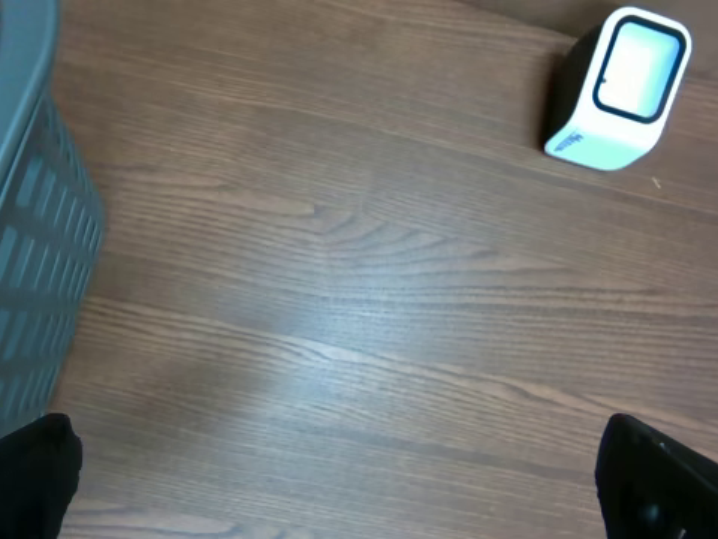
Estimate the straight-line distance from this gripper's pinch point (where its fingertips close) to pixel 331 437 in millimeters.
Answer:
354

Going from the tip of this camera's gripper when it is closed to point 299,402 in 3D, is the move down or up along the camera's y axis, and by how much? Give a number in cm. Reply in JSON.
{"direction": "down", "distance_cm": 8.3}

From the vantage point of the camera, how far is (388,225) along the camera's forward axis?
0.469 metres

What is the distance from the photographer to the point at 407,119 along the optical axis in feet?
1.605

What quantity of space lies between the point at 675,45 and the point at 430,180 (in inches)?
9.67

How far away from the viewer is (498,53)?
1.717ft

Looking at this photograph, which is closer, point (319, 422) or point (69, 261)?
point (69, 261)

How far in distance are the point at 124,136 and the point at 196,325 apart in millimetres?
184

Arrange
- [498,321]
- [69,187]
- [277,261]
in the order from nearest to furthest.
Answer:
[69,187] < [277,261] < [498,321]

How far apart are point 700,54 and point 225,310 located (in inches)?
22.35

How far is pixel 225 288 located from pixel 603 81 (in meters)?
0.390

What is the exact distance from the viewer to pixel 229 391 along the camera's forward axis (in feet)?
1.358

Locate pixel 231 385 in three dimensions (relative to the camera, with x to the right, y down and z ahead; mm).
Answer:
(-112, 101, 415)

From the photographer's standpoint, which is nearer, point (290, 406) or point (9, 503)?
point (9, 503)

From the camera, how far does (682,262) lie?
538mm

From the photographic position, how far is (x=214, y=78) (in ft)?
1.476

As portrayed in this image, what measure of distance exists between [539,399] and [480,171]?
0.750ft

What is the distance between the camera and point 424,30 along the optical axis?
0.508m

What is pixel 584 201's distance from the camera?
20.53 inches

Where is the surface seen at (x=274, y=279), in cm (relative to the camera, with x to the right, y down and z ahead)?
(-7.8, 0.9, 43.6)

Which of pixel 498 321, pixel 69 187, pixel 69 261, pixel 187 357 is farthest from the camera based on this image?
pixel 498 321

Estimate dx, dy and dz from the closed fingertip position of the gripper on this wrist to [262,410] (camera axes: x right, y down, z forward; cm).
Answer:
(-7.6, 9.0, 32.3)

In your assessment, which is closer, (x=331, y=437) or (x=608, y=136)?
(x=331, y=437)

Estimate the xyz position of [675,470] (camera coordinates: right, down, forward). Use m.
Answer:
(0.044, 0.028, 0.072)

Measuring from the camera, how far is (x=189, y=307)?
0.416 m

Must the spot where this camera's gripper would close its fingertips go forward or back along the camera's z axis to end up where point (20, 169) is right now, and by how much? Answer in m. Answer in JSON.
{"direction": "forward", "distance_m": 0.108}

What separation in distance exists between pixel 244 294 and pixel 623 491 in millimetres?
377
